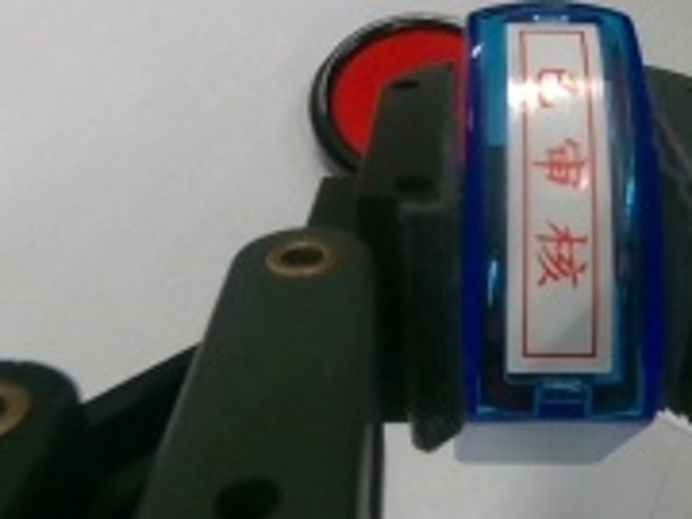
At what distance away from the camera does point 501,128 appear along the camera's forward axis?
0.089 m

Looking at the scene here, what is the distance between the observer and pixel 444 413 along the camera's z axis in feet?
0.296

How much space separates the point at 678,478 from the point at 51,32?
0.782 feet

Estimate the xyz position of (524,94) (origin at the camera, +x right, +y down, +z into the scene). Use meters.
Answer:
(0.020, -0.018, 0.090)

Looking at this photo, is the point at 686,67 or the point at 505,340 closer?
the point at 505,340

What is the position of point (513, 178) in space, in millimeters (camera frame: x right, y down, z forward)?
(18, -9, 87)

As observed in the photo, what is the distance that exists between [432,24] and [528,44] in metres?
0.178

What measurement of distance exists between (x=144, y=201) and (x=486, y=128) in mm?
180

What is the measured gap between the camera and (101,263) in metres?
0.245

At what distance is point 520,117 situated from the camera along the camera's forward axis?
3.50 inches

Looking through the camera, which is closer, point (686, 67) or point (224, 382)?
point (224, 382)

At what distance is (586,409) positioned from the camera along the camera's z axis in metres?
0.085

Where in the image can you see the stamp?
(555, 217)

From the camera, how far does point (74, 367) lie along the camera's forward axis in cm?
23.0

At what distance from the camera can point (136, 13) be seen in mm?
292

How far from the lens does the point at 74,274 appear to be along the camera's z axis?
0.801 ft

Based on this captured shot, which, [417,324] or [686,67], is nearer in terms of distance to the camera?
[417,324]
